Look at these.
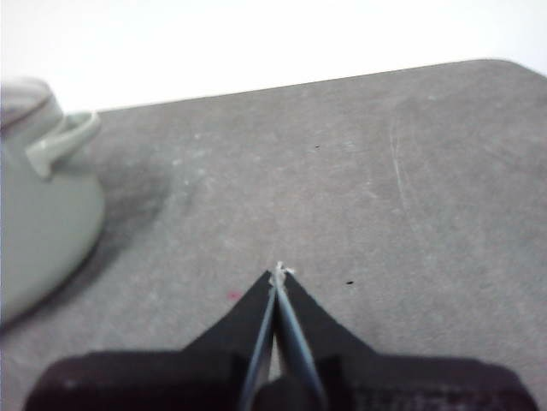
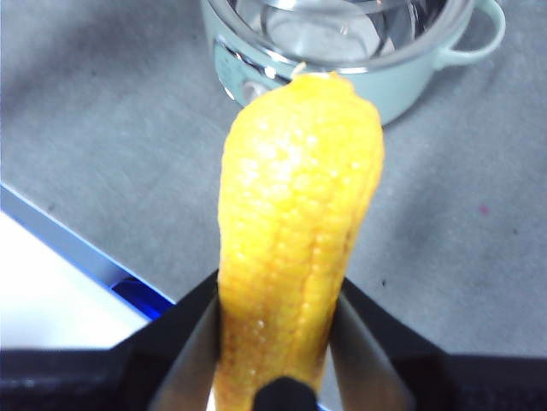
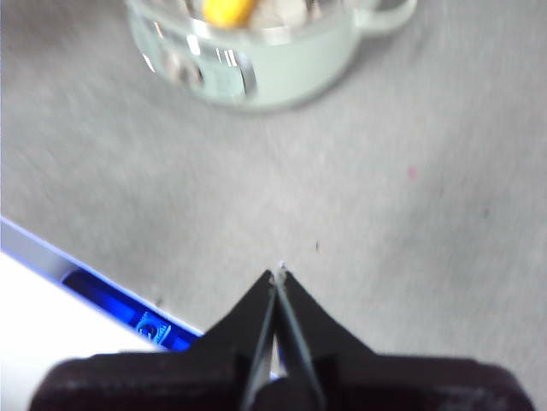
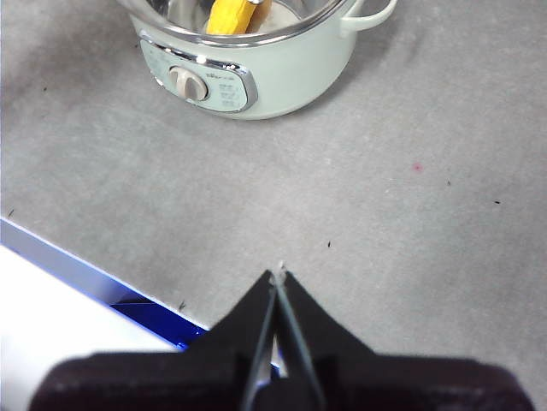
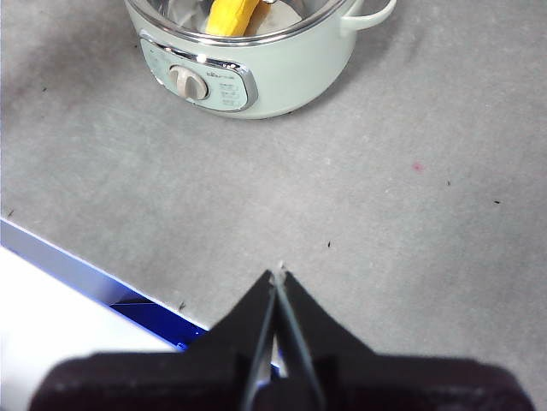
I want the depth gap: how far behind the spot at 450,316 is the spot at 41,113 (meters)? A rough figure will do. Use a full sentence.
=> The depth of the spot at 41,113 exceeds that of the spot at 450,316 by 0.08 m.
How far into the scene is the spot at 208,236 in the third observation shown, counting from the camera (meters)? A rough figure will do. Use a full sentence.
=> From the lens, the spot at 208,236 in the third observation shown is about 0.39 m away.
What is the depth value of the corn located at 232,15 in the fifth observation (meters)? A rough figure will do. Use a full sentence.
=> Measured from the camera, the corn located at 232,15 in the fifth observation is 0.40 m away.
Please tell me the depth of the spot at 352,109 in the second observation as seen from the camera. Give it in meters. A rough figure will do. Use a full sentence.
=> The distance from the camera to the spot at 352,109 in the second observation comes out to 0.09 m.
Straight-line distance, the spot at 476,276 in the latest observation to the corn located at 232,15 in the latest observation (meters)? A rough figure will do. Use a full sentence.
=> The actual distance between the spot at 476,276 in the latest observation and the corn located at 232,15 in the latest observation is close to 0.37 m.
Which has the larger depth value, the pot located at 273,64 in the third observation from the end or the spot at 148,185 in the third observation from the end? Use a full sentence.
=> Measured from the camera, the farther of the pot located at 273,64 in the third observation from the end and the spot at 148,185 in the third observation from the end is the spot at 148,185 in the third observation from the end.
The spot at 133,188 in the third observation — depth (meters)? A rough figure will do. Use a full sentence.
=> By my estimate, the spot at 133,188 in the third observation is 0.39 m from the camera.
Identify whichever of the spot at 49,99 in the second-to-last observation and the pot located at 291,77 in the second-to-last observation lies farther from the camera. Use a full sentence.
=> Of the spot at 49,99 in the second-to-last observation and the pot located at 291,77 in the second-to-last observation, the one sitting further away is the spot at 49,99 in the second-to-last observation.
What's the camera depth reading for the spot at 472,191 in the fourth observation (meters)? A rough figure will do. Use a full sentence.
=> Seen from the camera, the spot at 472,191 in the fourth observation lies at a depth of 0.42 m.
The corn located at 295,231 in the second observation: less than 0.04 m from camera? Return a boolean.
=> False
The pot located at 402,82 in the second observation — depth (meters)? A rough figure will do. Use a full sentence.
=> The pot located at 402,82 in the second observation sits 0.33 m from the camera.
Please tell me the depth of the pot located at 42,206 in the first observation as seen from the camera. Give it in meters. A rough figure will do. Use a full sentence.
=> From the lens, the pot located at 42,206 in the first observation is about 0.29 m away.
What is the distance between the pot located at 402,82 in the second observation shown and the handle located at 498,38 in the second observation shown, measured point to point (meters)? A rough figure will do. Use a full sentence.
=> The straight-line distance between the pot located at 402,82 in the second observation shown and the handle located at 498,38 in the second observation shown is 0.08 m.
